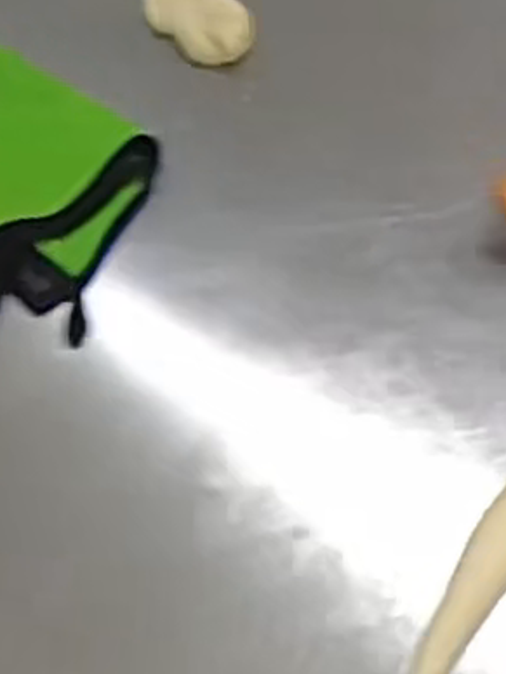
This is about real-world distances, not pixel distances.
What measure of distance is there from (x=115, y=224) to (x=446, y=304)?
0.587 ft

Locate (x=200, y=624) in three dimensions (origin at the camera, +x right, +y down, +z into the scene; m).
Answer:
(-0.024, 0.130, 0.600)

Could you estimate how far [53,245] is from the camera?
65.9cm

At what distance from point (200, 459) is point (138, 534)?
47 mm

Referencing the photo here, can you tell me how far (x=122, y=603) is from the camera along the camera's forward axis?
2.010ft

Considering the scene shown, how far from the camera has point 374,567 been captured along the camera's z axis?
0.606 m

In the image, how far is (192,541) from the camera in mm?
617

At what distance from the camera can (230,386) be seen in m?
0.631

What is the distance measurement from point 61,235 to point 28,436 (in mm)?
106

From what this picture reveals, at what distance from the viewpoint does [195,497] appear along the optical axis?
62.3 cm

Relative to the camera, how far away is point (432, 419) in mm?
622

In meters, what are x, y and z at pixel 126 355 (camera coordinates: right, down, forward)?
(-0.065, 0.009, 0.647)

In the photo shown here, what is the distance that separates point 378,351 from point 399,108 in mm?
156

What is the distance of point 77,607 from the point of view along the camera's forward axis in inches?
24.33

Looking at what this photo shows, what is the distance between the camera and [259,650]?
59.3cm

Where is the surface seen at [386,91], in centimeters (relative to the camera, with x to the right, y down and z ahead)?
(7.7, -14.1, 70.8)

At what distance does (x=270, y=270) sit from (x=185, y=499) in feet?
0.408

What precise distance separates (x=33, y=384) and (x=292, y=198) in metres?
0.170
